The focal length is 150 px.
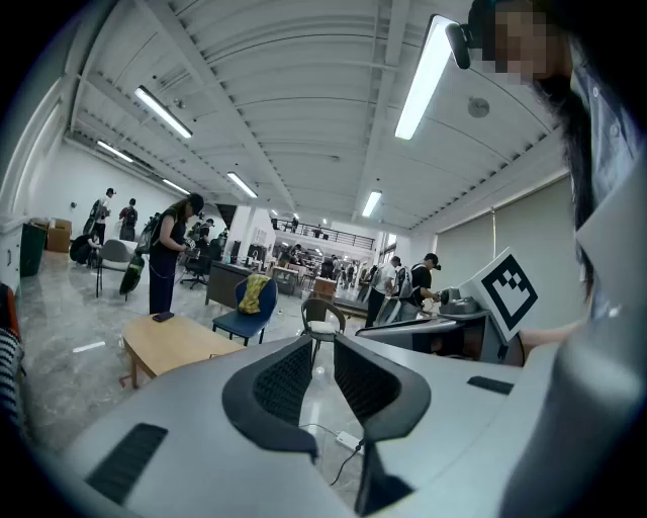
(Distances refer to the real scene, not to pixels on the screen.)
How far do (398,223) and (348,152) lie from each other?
3.003m

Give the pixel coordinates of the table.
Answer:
[171,344]

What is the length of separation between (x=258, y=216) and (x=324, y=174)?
314.2cm

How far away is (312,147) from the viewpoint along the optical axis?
215.9 cm

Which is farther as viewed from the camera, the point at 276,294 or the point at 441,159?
the point at 441,159

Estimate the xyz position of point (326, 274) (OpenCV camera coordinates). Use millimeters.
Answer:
(75, 330, 4684)

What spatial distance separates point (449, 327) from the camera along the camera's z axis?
105 millimetres

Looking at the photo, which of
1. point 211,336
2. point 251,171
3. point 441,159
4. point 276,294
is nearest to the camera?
point 211,336

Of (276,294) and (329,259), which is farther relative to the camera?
(329,259)

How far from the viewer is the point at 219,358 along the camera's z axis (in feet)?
0.211

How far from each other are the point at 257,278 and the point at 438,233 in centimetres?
409.5

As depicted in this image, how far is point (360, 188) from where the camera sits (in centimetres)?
296.1

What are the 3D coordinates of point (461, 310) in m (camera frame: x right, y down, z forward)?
(0.135, 0.045, 0.116)

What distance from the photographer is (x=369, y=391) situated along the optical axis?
0.070m

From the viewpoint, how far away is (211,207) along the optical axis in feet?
16.900

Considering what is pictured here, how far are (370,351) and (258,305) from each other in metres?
1.543

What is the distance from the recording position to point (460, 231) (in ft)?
8.487

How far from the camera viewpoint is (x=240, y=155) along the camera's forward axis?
2.557 m
